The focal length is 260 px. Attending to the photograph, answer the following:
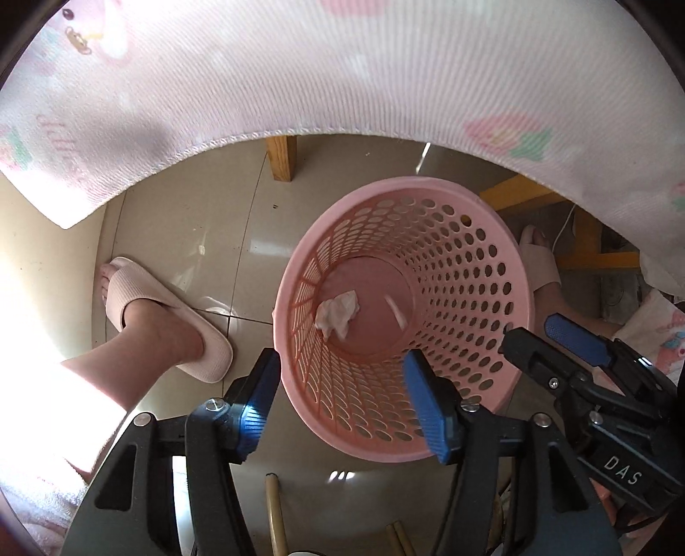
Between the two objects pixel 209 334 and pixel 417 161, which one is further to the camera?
pixel 417 161

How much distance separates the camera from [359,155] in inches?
15.69

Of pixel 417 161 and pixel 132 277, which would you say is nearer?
pixel 132 277

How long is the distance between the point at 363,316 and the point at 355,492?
1.212 ft

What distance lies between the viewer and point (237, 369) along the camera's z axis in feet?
1.248

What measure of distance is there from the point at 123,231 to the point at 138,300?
133 millimetres

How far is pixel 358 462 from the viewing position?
0.405 m

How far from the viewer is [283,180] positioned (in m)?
0.377

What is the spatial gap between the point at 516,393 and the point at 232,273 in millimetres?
617

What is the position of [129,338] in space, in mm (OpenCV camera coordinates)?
(-286, 72, 265)

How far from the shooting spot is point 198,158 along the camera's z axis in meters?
0.352

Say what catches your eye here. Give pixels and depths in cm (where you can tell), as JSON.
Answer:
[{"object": "pink perforated basket", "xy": [488, 243]}, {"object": "pale pink patterned tablecloth", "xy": [342, 77]}, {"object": "thin white stick", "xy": [397, 310], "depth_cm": 37.6}, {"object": "crumpled white tissue", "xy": [337, 313]}]

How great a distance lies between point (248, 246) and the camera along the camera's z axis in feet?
1.244

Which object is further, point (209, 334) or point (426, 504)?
point (426, 504)

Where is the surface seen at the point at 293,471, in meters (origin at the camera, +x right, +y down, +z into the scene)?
(-0.087, 0.336, 0.385)

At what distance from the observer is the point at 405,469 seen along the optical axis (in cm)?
42.0

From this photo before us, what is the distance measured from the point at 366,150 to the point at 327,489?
2.043 feet

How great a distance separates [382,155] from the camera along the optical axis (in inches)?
15.94
